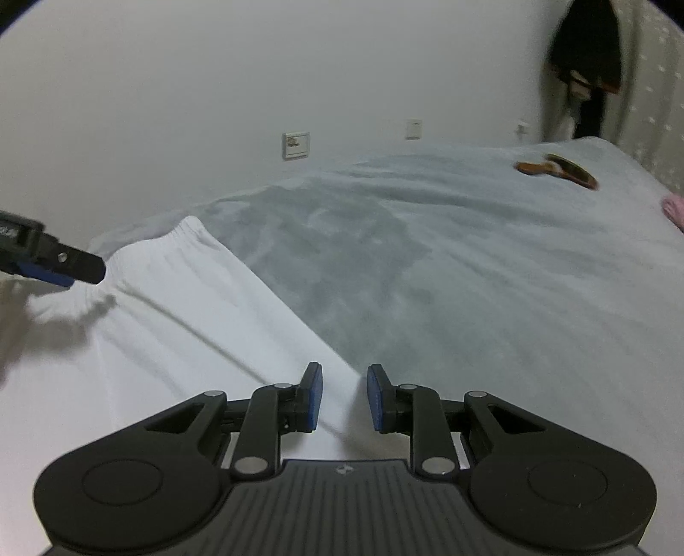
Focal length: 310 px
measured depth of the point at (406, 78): 0.992 m
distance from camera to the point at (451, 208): 0.312 m
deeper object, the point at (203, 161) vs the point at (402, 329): the point at (203, 161)
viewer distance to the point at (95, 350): 0.169 m
